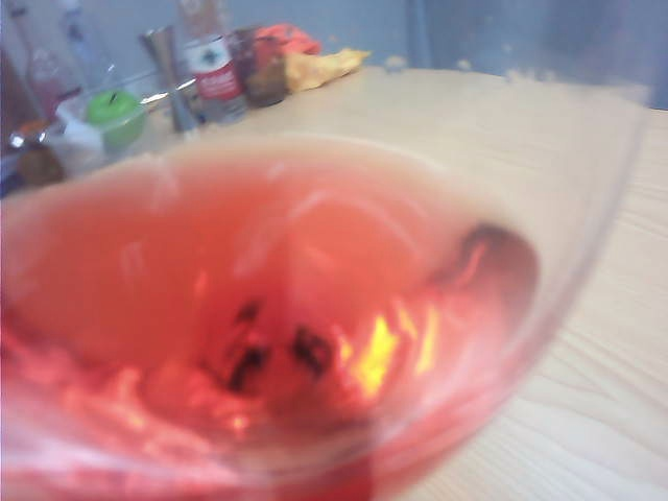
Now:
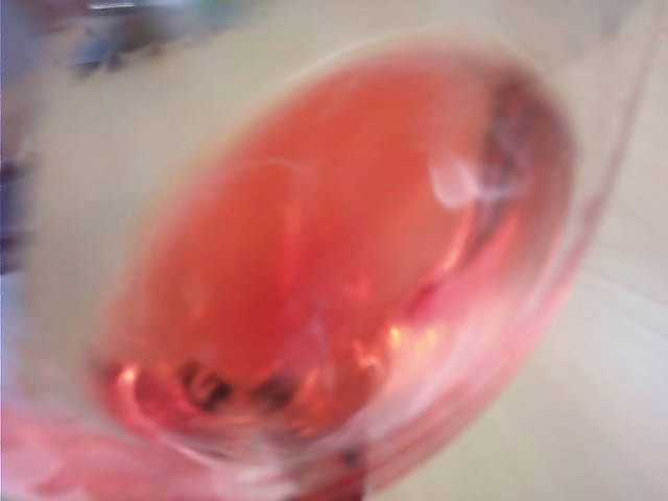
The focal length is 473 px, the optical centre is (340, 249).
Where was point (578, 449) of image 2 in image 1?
out of view
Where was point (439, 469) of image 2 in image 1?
out of view
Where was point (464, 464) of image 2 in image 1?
out of view
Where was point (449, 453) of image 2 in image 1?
out of view
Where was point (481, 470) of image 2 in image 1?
out of view
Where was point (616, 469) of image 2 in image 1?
out of view
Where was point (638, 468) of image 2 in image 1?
out of view
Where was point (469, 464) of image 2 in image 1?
out of view
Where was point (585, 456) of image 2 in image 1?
out of view
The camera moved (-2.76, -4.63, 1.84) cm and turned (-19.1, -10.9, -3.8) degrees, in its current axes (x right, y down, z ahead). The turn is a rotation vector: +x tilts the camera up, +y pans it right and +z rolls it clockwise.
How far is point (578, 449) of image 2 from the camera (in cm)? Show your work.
Same point in image 1: out of view, so can't triangulate
Depth ≈ 21.5 cm
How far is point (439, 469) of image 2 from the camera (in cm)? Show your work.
Same point in image 1: out of view, so can't triangulate
Depth ≈ 22.6 cm
